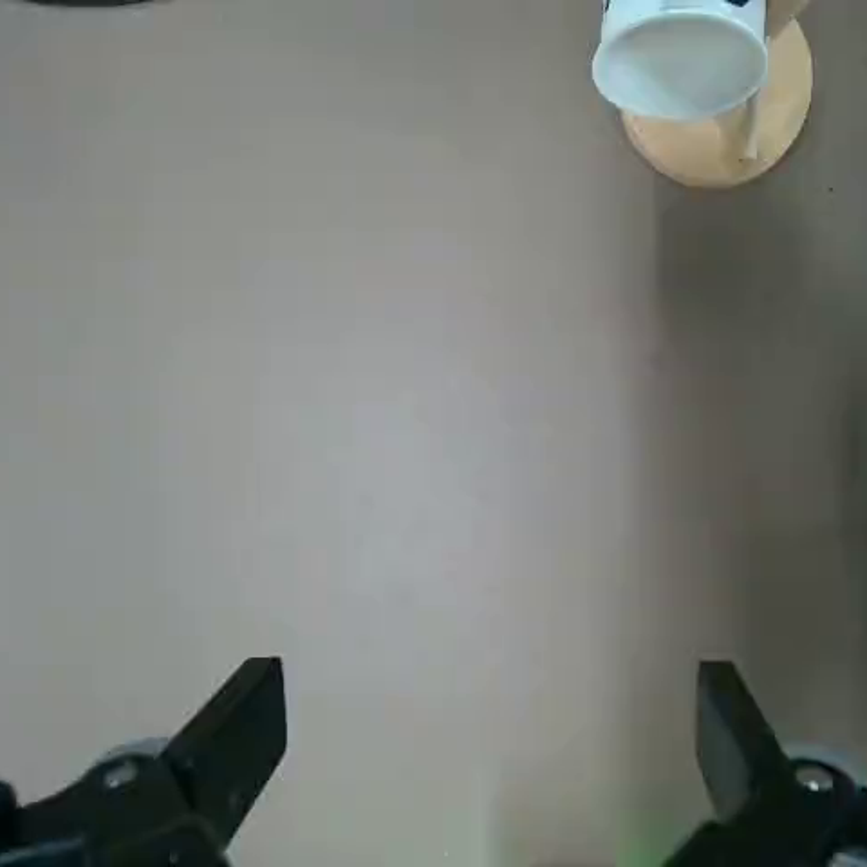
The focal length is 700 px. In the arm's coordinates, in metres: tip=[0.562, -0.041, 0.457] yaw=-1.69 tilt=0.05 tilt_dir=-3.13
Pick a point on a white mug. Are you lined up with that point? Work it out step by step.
White mug: at (676, 58)
Going straight down, the gripper lands at: (528, 410)
Error right in the picture ≈ 0.082 m
Error up in the picture ≈ 0.209 m
Picture right, in the arm's axes = (cos(yaw), sin(yaw)) = (cos(-1.69), sin(-1.69)) = (-0.119, -0.993)
Picture up, in the arm's axes = (-sin(yaw), cos(yaw)) = (0.993, -0.119)
Move = error right × picture right + error up × picture up = 0.082 × (-0.119, -0.993) + 0.209 × (0.993, -0.119) = (0.198, -0.106) m
New position = tip + move = (0.562, -0.041) + (0.198, -0.106) = (0.760, -0.147) m
Distance to move = √(0.198² + (-0.106)²) = 0.225 m
Lined up (within 0.02 m)? 0.225 ≥ 0.02, so no
